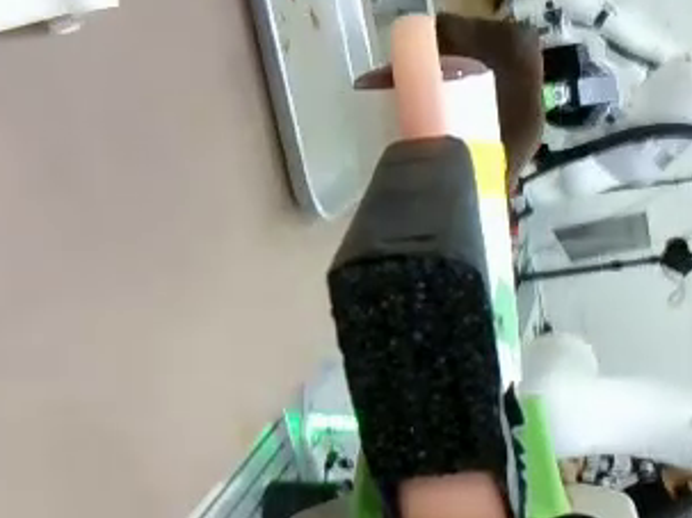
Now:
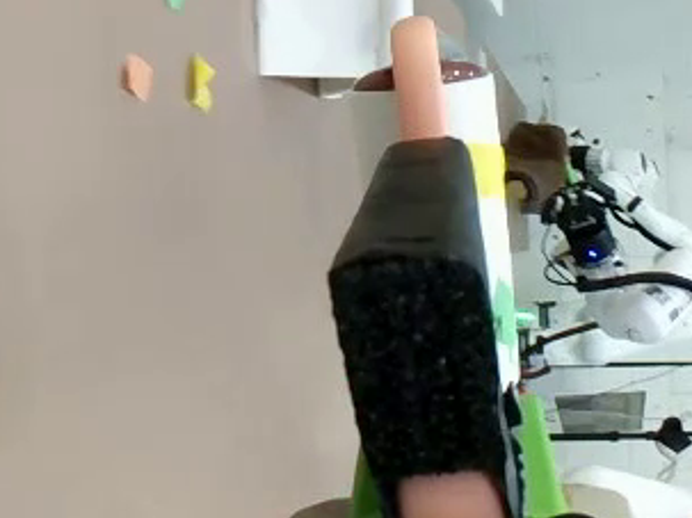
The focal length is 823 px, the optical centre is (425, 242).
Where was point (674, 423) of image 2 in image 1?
[679, 244]
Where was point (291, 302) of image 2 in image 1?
[47, 307]
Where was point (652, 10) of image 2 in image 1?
out of view
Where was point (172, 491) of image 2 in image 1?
out of view
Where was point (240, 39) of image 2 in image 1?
out of view
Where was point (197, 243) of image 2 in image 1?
out of view
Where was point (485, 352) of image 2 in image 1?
on the gripper
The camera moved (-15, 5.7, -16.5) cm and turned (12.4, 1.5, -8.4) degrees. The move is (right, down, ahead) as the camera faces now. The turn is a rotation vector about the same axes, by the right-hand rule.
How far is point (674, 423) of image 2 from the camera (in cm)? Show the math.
Match in image 1: (679, 244)
Lens distortion: too large to triangulate
Depth by eye ≈ 267.6 cm
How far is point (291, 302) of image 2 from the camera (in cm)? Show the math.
Match in image 1: (47, 307)
Lens distortion: too large to triangulate
Depth by eye ≈ 60.2 cm
